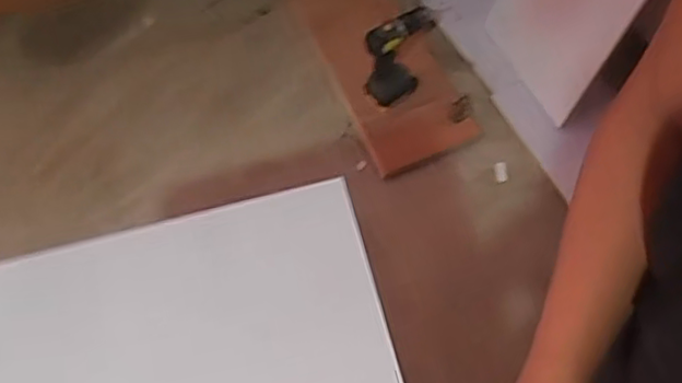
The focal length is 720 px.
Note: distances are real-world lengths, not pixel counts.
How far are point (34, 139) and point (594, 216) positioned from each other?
1.55m

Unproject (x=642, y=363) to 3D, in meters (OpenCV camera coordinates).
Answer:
(0.179, 0.102, 0.420)

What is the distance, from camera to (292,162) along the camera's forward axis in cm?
155.4

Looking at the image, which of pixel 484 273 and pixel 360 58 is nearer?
pixel 484 273

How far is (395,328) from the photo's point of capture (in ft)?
4.74

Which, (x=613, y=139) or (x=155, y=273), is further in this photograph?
(x=155, y=273)

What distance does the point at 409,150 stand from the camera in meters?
1.62

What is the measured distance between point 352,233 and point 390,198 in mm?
786

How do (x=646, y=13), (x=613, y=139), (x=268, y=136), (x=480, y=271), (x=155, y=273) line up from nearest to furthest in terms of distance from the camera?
1. (x=613, y=139)
2. (x=155, y=273)
3. (x=646, y=13)
4. (x=480, y=271)
5. (x=268, y=136)

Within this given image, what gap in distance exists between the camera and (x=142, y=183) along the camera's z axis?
1.74 meters

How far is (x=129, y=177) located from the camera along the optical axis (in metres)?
1.76

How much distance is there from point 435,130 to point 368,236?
312mm

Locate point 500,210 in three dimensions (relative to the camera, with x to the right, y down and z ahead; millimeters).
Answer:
(341, 41, 1514)

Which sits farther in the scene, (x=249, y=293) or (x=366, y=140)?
(x=366, y=140)

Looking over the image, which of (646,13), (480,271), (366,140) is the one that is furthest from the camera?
(366,140)

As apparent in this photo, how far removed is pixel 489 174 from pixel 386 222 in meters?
0.26

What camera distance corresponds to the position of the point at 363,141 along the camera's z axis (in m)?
1.63

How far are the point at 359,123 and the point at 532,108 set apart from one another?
411 mm

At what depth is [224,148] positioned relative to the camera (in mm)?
1857

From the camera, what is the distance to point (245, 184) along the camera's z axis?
151.6 cm

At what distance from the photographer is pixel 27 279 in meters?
0.73

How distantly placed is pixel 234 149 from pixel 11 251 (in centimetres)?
54.8

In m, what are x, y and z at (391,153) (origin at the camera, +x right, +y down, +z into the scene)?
(0.117, -0.086, 1.621)
